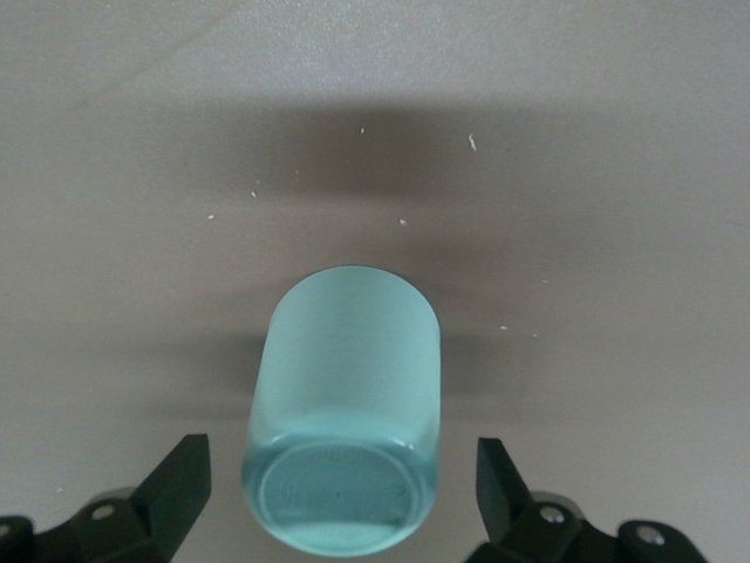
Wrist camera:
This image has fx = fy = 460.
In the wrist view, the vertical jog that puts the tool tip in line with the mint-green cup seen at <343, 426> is 29 millimetres up.
